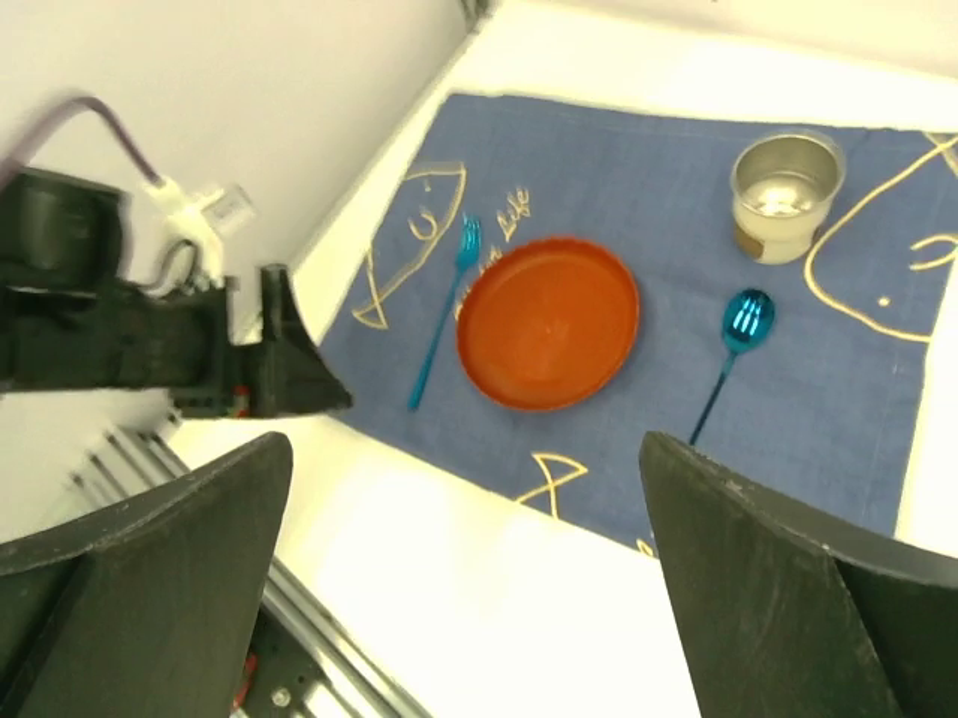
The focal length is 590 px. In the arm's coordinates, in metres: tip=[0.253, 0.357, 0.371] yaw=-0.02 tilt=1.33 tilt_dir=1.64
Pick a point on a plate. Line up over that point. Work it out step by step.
Plate: at (550, 320)
Going straight down, the gripper lands at: (614, 575)
Error right in the picture ≈ -0.038 m
Error up in the picture ≈ 0.227 m
Picture right, in the arm's axes = (cos(yaw), sin(yaw)) = (cos(-0.02), sin(-0.02)) = (1.000, -0.020)
Picture up, in the arm's axes = (-sin(yaw), cos(yaw)) = (0.020, 1.000)
Move = error right × picture right + error up × picture up = -0.038 × (1.000, -0.020) + 0.227 × (0.020, 1.000) = (-0.033, 0.228) m
New position = tip + move = (0.253, 0.357) + (-0.033, 0.228) = (0.220, 0.585) m
Length of the move = √((-0.033)² + 0.228²) = 0.230 m
Already lined up (within 0.02 m)? 0.230 ≥ 0.02, so no
